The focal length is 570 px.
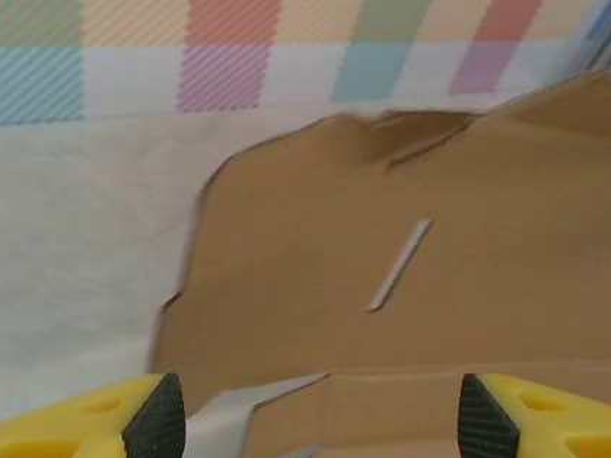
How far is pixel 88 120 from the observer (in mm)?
523

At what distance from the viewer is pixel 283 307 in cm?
22.7

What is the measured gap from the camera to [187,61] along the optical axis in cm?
52.3

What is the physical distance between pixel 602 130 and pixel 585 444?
5.82 inches

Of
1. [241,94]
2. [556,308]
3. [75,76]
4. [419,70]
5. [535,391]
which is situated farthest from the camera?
[419,70]

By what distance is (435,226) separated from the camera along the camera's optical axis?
223 millimetres

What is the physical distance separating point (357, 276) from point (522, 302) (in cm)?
9.9

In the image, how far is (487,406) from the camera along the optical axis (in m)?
0.081

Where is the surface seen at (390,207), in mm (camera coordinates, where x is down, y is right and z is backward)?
(-8, 31, -206)

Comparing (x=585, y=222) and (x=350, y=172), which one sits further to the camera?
(x=585, y=222)

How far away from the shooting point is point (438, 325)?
0.277 meters

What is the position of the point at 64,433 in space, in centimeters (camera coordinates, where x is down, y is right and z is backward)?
(2.5, -3.0, -7.2)

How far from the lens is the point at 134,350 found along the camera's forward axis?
0.393 metres

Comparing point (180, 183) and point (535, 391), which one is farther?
point (180, 183)

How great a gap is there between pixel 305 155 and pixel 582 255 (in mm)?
165

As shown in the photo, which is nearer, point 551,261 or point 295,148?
point 295,148

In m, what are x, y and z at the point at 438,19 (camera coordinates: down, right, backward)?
(-0.232, 0.147, -0.616)

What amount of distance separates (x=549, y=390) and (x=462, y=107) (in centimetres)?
67.9

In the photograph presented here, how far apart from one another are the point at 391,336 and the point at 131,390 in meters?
0.203

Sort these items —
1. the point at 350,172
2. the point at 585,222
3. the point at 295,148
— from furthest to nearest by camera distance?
the point at 585,222 > the point at 350,172 > the point at 295,148

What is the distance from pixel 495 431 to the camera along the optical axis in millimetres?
78

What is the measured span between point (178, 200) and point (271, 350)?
0.895ft

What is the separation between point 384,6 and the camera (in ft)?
1.869
